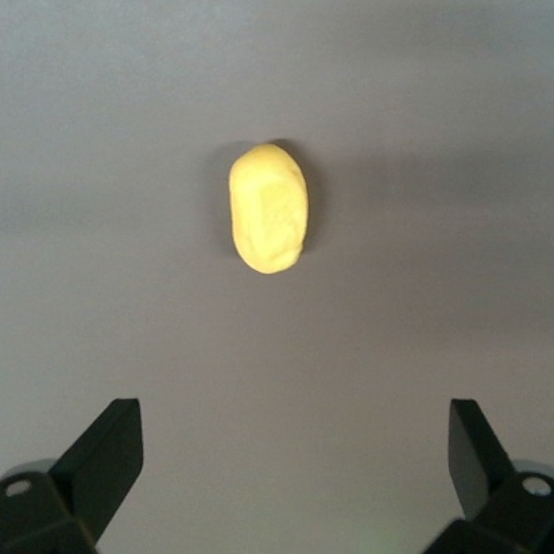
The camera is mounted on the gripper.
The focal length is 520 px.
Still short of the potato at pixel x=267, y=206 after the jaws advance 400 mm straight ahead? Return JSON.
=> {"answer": false}
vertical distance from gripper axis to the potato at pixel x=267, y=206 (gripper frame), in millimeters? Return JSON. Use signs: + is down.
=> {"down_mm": -66}
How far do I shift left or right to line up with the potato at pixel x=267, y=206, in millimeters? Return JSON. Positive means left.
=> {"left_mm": 30}
